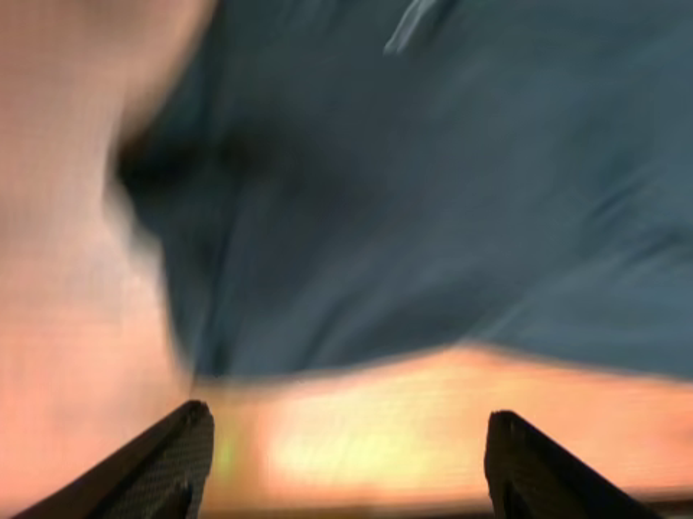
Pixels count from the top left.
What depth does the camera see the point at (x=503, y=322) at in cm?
Depth: 21.4 centimetres.

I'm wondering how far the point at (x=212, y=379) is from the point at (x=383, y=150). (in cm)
Around 12.5 centimetres.

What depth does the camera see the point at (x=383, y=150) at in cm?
Roughly 15.1 centimetres.

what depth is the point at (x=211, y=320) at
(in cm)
That's 18.4 centimetres.

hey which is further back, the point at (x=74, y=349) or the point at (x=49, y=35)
the point at (x=74, y=349)

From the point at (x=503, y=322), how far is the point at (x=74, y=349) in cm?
They're about 18.0 centimetres apart.

